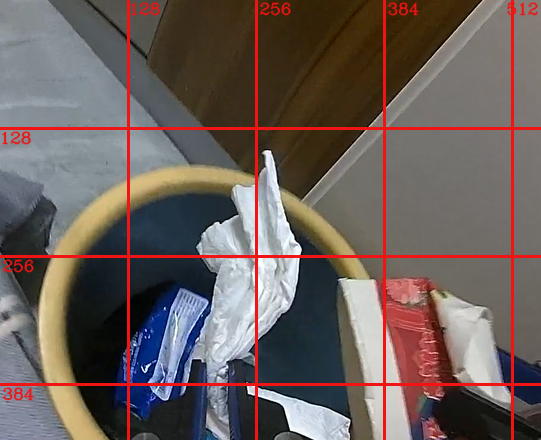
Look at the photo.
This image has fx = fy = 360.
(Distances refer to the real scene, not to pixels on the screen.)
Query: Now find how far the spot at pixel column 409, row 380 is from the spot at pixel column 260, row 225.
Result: 84 millimeters
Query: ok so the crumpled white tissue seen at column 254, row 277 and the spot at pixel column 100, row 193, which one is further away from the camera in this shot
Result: the spot at pixel column 100, row 193
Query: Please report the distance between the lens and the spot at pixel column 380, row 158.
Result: 295 millimeters
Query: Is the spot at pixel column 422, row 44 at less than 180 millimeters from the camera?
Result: nope
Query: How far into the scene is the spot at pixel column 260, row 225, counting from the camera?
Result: 130 millimeters
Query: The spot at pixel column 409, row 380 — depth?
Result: 126 millimeters
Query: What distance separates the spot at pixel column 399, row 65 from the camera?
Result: 354 millimeters
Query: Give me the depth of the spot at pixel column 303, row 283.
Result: 337 millimeters
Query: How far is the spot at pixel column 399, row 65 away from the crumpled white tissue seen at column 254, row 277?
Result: 337 millimeters
